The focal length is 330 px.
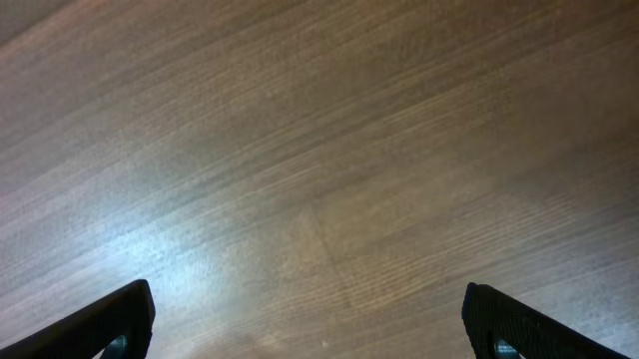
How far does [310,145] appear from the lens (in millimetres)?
285

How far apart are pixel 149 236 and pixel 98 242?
0.055m

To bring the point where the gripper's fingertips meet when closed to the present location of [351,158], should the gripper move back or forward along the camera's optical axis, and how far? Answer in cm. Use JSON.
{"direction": "forward", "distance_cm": 18.4}

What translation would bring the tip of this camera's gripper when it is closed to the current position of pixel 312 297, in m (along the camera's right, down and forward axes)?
(-0.004, 0.069, 0.187)

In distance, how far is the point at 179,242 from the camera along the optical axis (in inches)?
11.84

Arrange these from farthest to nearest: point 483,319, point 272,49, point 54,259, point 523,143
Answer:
point 54,259
point 272,49
point 523,143
point 483,319

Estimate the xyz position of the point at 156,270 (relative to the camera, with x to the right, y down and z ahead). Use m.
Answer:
(-0.151, 0.087, 0.304)

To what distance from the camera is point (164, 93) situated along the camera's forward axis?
30.6 centimetres

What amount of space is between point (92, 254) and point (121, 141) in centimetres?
11.5

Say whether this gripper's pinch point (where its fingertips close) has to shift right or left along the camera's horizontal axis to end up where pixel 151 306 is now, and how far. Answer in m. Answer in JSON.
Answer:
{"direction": "left", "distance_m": 0.049}

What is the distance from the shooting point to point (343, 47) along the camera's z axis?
0.926 feet

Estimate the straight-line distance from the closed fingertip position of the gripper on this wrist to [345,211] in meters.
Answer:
0.186

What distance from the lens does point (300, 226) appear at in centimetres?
28.5

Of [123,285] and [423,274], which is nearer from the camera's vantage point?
[423,274]

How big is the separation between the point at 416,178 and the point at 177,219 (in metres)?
0.220

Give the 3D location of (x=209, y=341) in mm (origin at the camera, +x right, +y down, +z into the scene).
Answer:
(-98, 150, 295)

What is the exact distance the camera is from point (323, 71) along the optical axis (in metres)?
0.284

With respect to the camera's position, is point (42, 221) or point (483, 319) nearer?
point (483, 319)

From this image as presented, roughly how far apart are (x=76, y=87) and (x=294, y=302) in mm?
299

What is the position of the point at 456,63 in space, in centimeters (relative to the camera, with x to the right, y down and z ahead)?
(11.7, -9.6, 26.8)

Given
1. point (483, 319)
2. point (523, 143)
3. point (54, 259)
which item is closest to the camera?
point (483, 319)

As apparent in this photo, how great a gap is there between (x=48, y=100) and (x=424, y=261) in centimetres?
39.4

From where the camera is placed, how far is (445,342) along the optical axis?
26.5 centimetres

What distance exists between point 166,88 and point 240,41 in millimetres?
83

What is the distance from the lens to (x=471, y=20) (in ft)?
0.876

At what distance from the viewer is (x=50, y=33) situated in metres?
0.325

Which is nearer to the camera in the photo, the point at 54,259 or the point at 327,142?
the point at 327,142
